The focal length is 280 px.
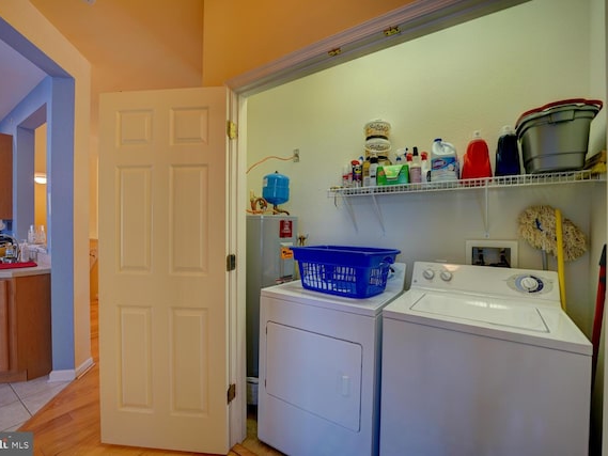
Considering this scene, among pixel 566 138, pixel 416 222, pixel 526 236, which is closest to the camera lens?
pixel 566 138

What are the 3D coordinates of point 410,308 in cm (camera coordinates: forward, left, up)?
(126, -49, -36)

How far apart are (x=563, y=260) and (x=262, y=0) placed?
6.66ft

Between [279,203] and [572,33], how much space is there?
75.6 inches

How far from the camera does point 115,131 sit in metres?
1.55

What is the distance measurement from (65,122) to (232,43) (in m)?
1.82

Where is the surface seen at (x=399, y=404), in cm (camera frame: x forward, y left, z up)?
(118, -40, -75)

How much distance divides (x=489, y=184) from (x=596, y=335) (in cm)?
78

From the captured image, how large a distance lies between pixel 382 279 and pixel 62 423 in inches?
88.4

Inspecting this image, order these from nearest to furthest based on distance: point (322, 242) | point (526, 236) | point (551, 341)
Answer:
point (551, 341), point (526, 236), point (322, 242)

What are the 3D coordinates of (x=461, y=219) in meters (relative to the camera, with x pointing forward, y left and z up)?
(1.70, -0.96, 0.05)

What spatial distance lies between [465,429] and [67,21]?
3482 millimetres

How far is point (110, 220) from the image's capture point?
5.05ft

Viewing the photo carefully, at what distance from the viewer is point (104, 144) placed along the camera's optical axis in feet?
5.11

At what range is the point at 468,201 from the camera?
1.67 m

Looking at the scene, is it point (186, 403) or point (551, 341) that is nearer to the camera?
point (551, 341)

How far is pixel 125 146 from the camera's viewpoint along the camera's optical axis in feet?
5.05

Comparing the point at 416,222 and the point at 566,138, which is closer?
the point at 566,138

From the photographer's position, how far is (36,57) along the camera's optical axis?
2.05 m

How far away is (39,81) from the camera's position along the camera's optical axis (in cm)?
292

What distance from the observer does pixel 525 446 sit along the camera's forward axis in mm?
949

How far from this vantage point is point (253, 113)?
263cm

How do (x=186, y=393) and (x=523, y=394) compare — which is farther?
(x=186, y=393)
